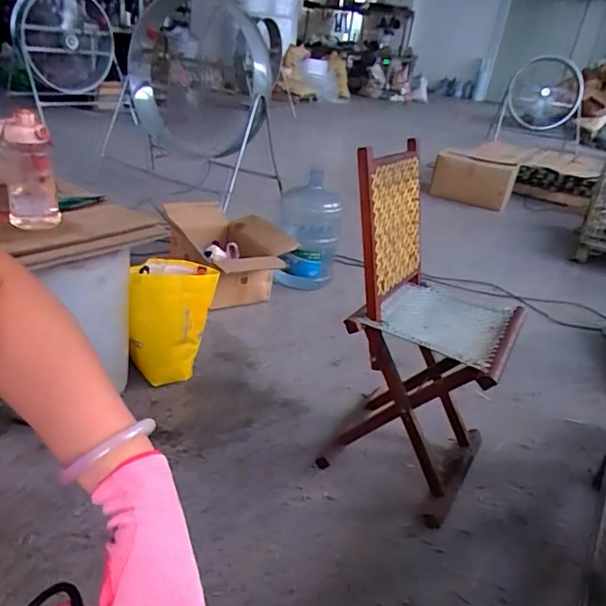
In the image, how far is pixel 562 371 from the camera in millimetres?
1740

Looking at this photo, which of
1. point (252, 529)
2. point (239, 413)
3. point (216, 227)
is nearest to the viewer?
point (252, 529)

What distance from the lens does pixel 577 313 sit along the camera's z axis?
217.2 centimetres

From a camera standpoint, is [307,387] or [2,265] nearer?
[2,265]

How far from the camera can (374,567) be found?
1.00 meters

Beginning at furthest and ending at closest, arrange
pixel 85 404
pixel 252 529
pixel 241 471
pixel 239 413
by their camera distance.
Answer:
pixel 239 413
pixel 241 471
pixel 252 529
pixel 85 404

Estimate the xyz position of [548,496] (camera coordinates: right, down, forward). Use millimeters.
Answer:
(596, 471, 1225)

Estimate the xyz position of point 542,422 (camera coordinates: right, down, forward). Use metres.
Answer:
(0.713, 0.357, 1.510)

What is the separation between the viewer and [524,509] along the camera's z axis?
1.19 metres

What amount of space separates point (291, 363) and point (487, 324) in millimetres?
709

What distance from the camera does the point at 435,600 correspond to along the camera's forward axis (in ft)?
3.11

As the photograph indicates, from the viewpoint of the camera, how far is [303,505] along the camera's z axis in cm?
112.8

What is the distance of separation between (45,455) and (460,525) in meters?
0.95

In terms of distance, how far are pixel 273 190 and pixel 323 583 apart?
224.2cm

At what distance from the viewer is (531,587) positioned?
40.04 inches

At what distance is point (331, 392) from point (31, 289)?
50.65 inches

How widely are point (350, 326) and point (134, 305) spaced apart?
0.65 metres

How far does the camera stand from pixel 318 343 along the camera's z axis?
1.81 meters

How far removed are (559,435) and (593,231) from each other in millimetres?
1563

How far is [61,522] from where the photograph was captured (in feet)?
3.29

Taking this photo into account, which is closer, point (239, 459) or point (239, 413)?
point (239, 459)

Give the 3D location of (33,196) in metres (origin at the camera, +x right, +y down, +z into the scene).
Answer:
(-0.562, -0.223, 1.058)
